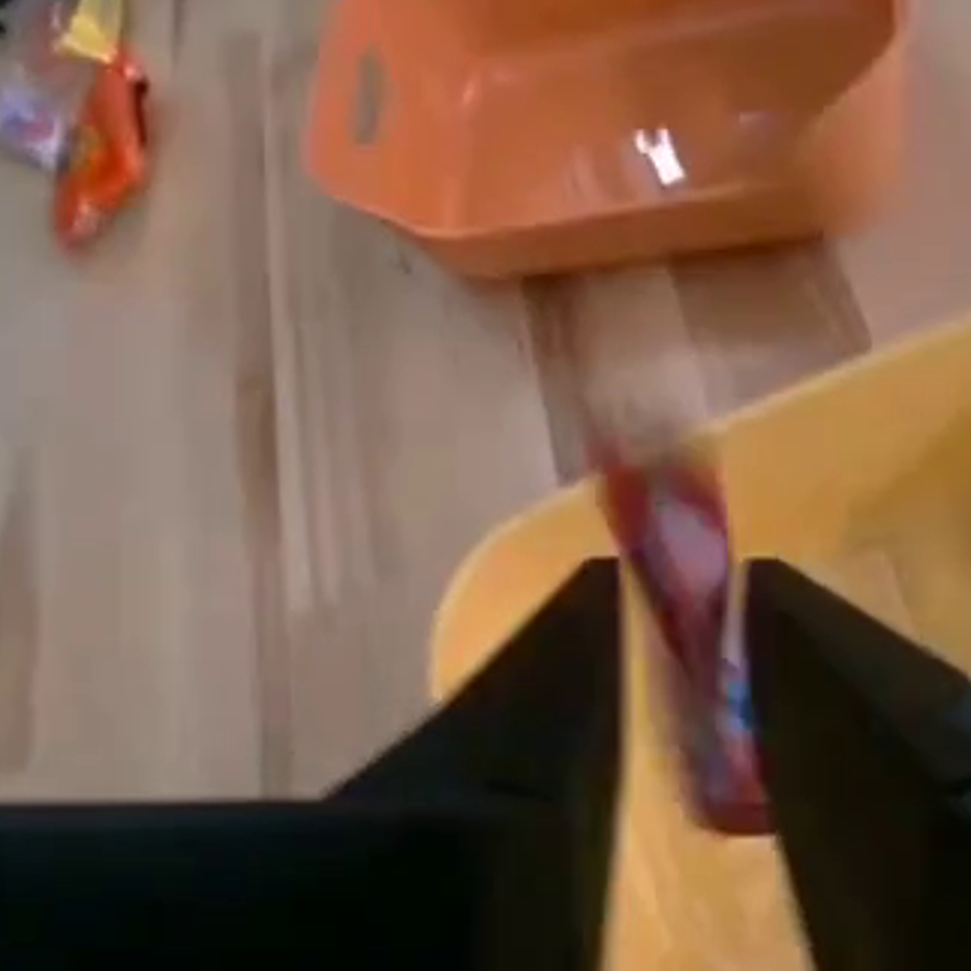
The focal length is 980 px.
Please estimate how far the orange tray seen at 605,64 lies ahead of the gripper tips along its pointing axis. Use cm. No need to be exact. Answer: 24
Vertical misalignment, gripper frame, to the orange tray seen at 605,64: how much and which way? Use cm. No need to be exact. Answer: up by 6
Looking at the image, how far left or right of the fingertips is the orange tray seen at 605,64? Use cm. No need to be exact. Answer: left by 1
